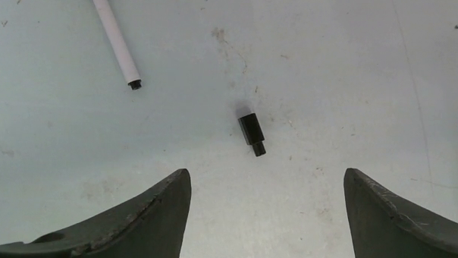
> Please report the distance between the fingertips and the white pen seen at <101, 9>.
181 millimetres.
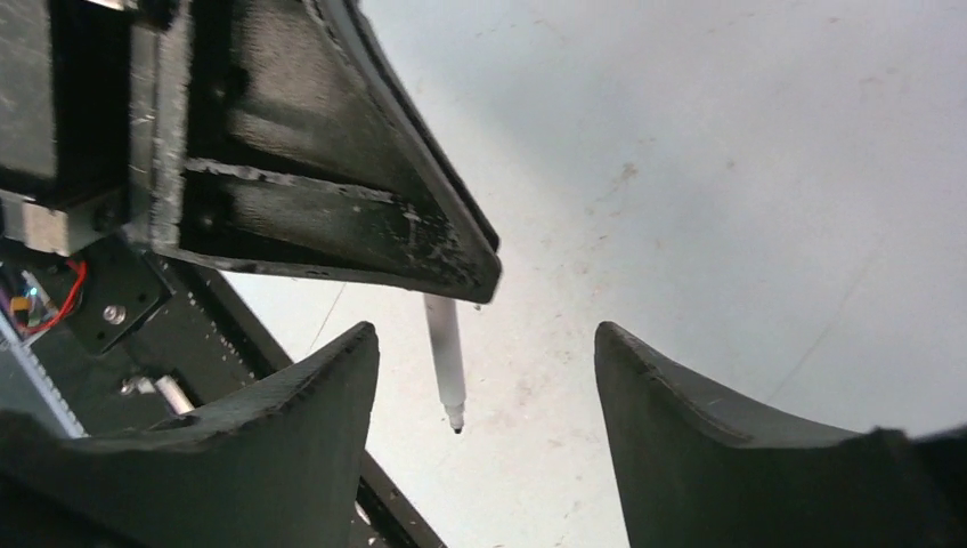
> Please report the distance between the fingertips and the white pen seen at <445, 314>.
15 millimetres.
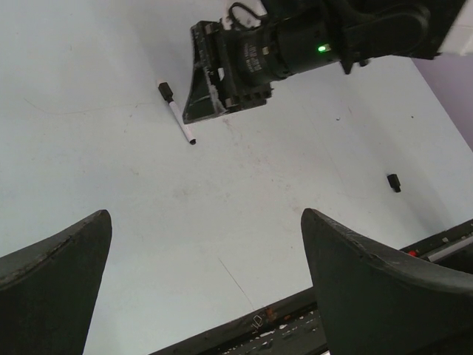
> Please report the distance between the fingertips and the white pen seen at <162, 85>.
360 millimetres.
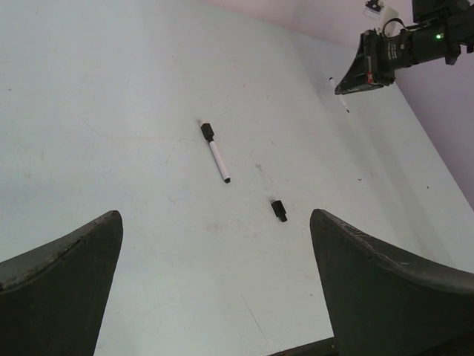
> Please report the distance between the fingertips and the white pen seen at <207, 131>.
368 millimetres.
